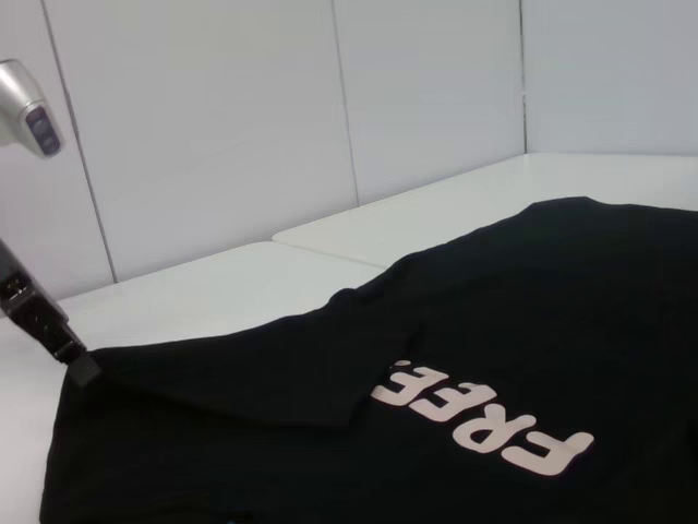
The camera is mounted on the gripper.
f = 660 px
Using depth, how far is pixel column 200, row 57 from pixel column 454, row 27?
about 46 cm

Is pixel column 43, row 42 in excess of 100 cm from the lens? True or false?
false

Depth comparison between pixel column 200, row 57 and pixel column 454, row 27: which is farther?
pixel column 454, row 27

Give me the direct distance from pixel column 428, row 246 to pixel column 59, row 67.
about 47 cm

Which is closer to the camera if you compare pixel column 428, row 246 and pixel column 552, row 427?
pixel column 552, row 427

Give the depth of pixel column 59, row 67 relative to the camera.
about 75 cm

